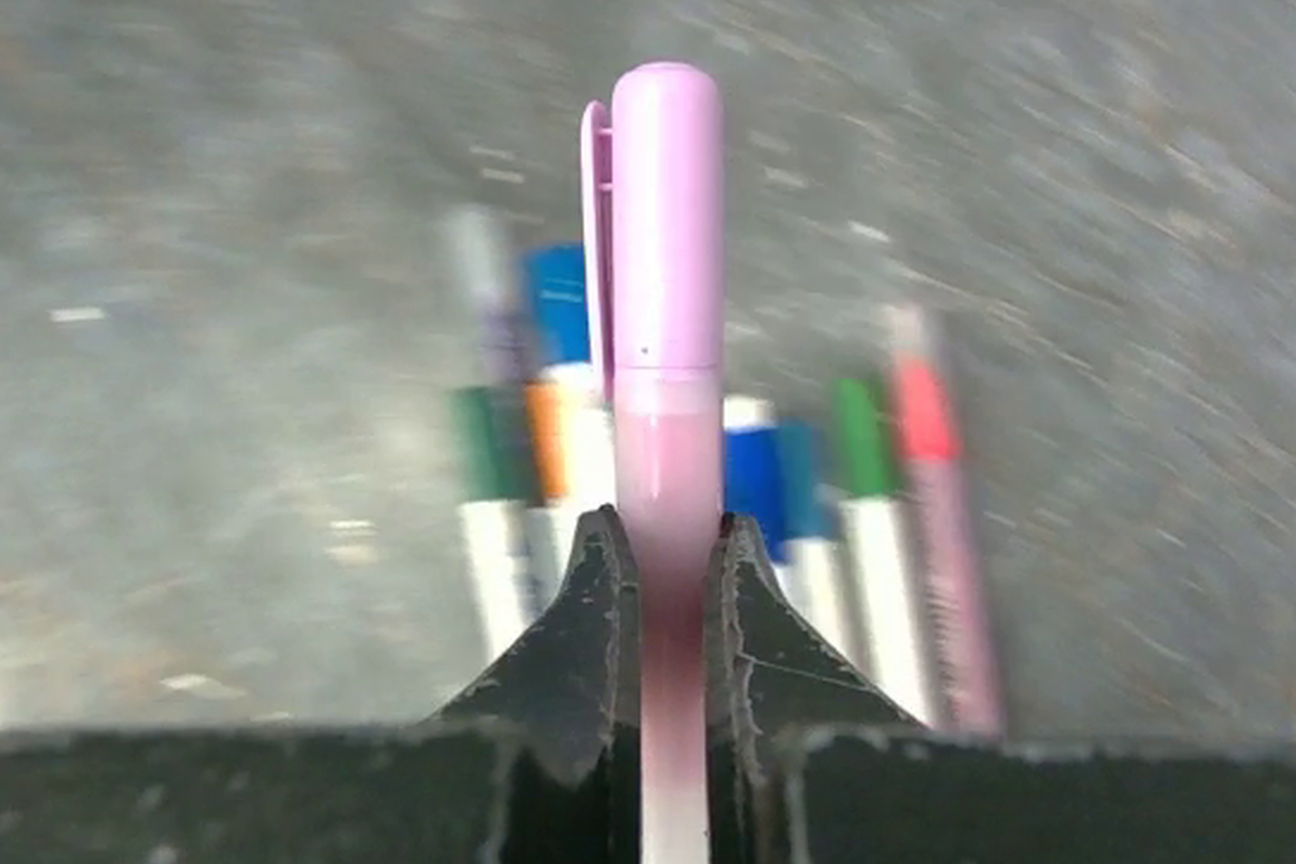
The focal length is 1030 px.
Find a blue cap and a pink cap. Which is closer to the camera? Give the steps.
Blue cap: pixel (553, 267), depth ≈ 25.8 cm
Pink cap: pixel (665, 248), depth ≈ 13.5 cm
Compare the depths: 13.5 < 25.8
Closer to the camera: pink cap
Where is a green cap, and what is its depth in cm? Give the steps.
Location: (856, 398)
Edge pixels: (849, 380), (874, 496)
Apparent span = √((874 - 849)² + (496 - 380)²) = 119 px
Real span ≈ 3.0 cm
Depth = focal length × real span / apparent span = 1030 × 3.0 / 119 = 26.0 cm
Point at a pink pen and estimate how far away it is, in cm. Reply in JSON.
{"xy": [644, 148], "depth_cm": 13.4}
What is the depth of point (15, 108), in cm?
30.6
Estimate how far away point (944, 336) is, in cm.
26.2
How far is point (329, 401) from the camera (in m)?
0.284
